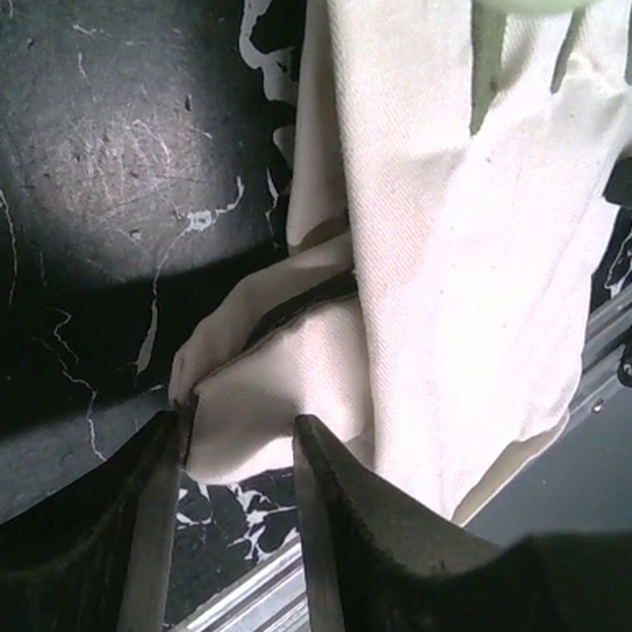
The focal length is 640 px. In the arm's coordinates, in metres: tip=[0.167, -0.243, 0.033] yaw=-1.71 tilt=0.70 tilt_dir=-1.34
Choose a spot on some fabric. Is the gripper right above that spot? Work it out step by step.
Fabric: pixel (439, 369)
Where the gripper would land: (232, 423)
Offset right in the picture ≈ 0.066 m
Offset up in the picture ≈ -0.009 m, after correcting for the viewing angle (in raw pixels, the point is above the landing spot)
Picture right, in the arm's axes = (cos(yaw), sin(yaw)) = (cos(-1.71), sin(-1.71)) = (-0.139, -0.990)
Picture up, in the arm's axes = (-sin(yaw), cos(yaw)) = (0.990, -0.139)
Move = offset right × picture right + offset up × picture up = 0.066 × (-0.139, -0.990) + (-0.009) × (0.990, -0.139) = (-0.018, -0.064) m
Target = tip + move = (0.167, -0.243) + (-0.018, -0.064) = (0.149, -0.307) m
Length of the move = √((-0.018)² + (-0.064)²) = 0.066 m
Lined up (within 0.02 m)? 0.066 ≥ 0.02, so no
